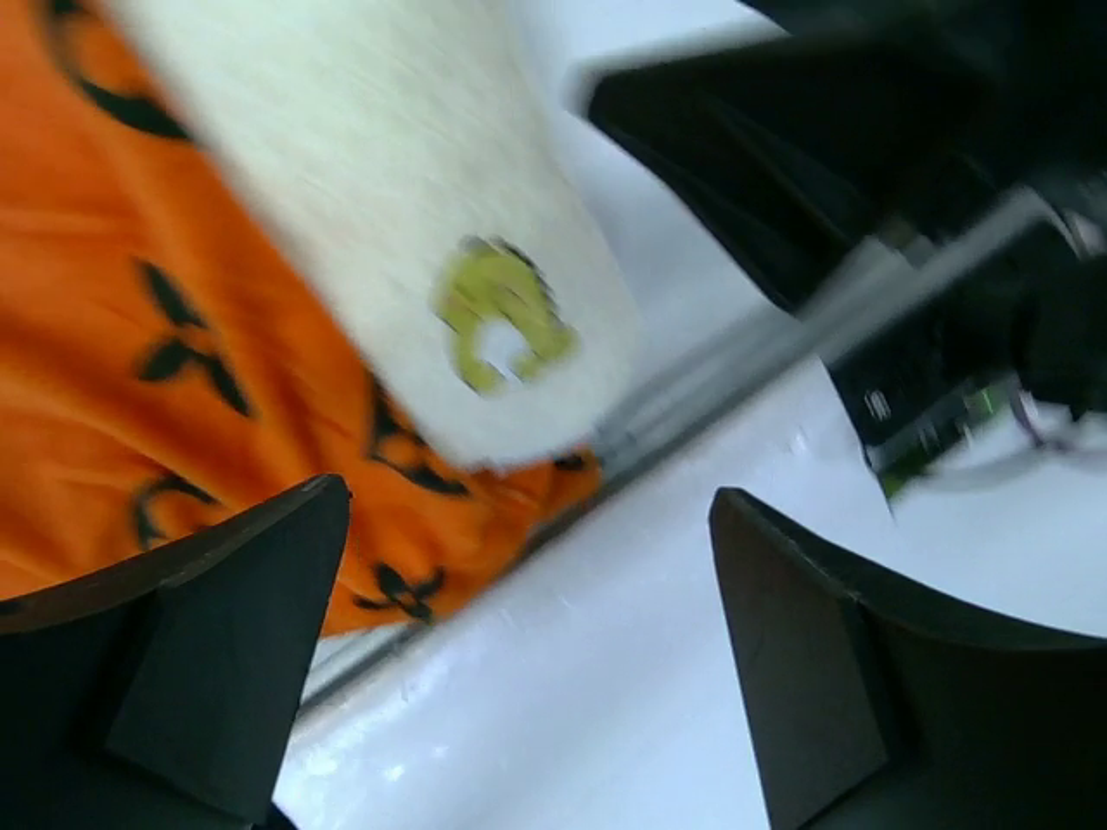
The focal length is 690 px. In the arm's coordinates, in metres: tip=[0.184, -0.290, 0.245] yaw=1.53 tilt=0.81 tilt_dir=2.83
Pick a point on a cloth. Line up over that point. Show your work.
Cloth: pixel (182, 381)
Spot straight below the gripper: (422, 396)
Offset right in the image ≈ -0.107 m
Offset up in the image ≈ 0.012 m
Image right, in the arm's axes = (cos(yaw), sin(yaw)) = (cos(1.53), sin(1.53)) = (0.041, 0.999)
Image up, in the arm's axes = (-sin(yaw), cos(yaw)) = (-0.999, 0.041)
Move = offset right × image right + offset up × image up = -0.107 × (0.041, 0.999) + 0.012 × (-0.999, 0.041) = (-0.016, -0.106) m
Target = tip + move = (0.184, -0.290) + (-0.016, -0.106) = (0.168, -0.396) m
Length of the move = √((-0.016)² + (-0.106)²) = 0.107 m
Already lined up (within 0.02 m)? 0.107 ≥ 0.02, so no
